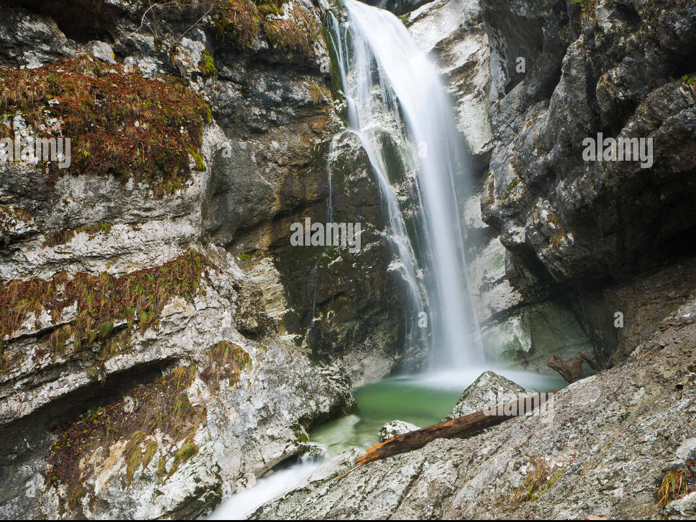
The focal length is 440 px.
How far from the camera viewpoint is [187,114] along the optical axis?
10.4 m

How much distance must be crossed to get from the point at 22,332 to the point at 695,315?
36.4ft

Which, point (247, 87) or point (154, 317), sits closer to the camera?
point (154, 317)

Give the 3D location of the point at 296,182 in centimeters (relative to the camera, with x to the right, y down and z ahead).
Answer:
(-164, -246, 1366)

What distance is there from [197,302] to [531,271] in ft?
32.0

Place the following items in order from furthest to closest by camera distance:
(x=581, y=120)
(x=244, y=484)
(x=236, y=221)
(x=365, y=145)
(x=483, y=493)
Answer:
1. (x=365, y=145)
2. (x=236, y=221)
3. (x=581, y=120)
4. (x=244, y=484)
5. (x=483, y=493)

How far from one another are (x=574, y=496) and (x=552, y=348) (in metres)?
10.6

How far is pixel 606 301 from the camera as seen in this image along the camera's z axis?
446 inches

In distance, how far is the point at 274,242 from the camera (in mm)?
13118

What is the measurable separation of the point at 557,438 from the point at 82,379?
7.40m

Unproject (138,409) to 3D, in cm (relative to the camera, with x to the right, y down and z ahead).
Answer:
(-385, 273, 781)

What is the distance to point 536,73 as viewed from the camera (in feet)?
40.6

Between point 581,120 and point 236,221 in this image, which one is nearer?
point 581,120

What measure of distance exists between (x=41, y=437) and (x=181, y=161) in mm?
6044

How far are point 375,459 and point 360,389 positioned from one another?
6516 millimetres

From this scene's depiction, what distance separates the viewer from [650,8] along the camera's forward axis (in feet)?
25.0

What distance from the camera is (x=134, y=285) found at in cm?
841

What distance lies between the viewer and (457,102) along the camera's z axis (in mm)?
17433

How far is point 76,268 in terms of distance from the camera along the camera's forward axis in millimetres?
8070

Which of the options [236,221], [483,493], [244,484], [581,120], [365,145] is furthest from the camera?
[365,145]

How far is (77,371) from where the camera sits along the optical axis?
7320 millimetres

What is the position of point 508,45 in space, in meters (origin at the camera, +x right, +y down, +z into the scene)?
(4.79, -6.47, 13.47)

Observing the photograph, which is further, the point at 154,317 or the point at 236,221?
the point at 236,221
